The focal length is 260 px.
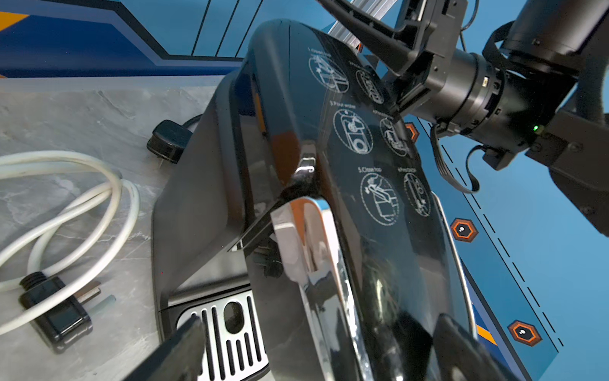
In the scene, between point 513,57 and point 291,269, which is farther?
point 513,57

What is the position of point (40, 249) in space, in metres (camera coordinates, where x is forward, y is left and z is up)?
(0.222, 0.211, -0.044)

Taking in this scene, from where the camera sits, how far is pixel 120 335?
0.765ft

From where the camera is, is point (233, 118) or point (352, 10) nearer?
point (233, 118)

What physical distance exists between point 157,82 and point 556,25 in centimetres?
40.7

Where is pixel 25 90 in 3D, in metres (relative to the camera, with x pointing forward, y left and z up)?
(0.263, 0.268, 0.091)

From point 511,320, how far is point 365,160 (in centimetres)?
54.3

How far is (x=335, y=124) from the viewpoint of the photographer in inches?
4.36

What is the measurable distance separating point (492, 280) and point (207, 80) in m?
0.586

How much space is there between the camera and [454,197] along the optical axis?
0.456 m

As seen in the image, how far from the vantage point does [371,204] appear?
0.102 meters

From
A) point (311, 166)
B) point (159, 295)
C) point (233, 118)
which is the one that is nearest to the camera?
point (311, 166)

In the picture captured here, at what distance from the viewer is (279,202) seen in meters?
0.104

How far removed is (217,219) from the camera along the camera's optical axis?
0.138 meters

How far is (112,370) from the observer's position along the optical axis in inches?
8.76

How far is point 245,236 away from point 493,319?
559mm

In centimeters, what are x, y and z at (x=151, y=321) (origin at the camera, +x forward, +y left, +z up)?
(24.9, 14.0, -11.2)

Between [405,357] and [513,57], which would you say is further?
[513,57]

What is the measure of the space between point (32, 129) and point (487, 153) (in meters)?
0.418

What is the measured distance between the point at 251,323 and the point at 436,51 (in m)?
0.277

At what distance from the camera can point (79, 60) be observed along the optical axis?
0.977 feet

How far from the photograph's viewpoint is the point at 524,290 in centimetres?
42.3

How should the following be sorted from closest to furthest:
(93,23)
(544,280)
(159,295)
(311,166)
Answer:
(311,166) < (159,295) < (93,23) < (544,280)
